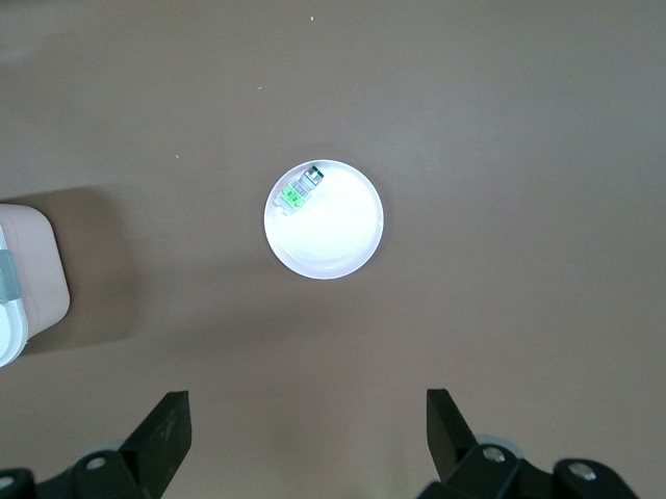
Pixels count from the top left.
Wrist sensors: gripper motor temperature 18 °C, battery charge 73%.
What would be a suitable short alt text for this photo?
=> Small clear object on a white plate
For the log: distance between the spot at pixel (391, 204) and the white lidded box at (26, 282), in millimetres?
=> 531 mm.
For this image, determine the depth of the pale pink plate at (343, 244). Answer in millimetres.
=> 642 mm.
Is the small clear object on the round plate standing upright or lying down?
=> It is lying on its side.
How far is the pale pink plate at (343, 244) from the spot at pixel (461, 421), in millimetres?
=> 524 mm.
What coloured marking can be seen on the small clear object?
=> A bright green band
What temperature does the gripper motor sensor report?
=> 18 °C
